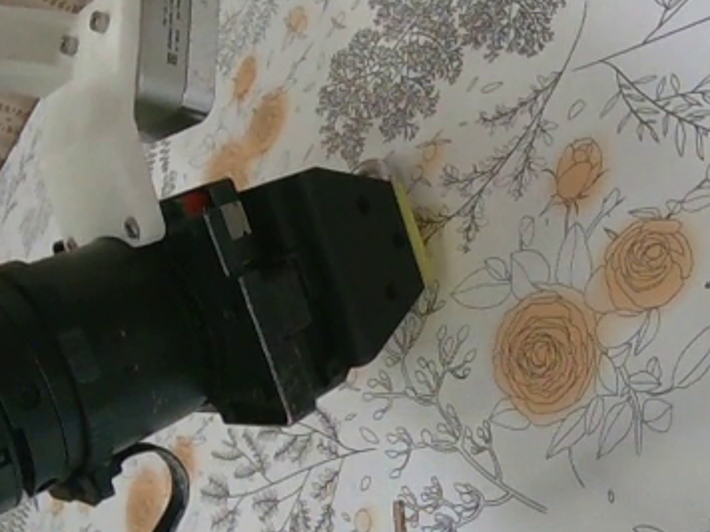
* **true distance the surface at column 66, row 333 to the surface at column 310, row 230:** 7.0 centimeters
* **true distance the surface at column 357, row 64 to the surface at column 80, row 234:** 15.3 centimeters
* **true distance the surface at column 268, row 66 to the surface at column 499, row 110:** 16.1 centimeters
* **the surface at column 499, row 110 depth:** 26.8 centimeters
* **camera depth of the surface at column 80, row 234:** 22.9 centimeters
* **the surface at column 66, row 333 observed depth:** 18.9 centimeters
